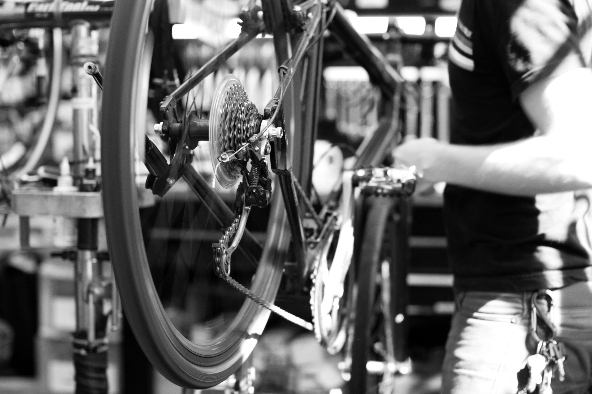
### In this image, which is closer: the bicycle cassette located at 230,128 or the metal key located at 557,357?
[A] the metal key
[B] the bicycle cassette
B

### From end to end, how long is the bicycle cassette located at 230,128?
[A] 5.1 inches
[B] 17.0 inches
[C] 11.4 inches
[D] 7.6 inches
A

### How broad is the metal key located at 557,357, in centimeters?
1.9 centimeters.

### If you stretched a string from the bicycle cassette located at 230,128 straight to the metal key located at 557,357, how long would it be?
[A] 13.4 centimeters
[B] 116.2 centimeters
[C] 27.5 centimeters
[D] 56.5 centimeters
D

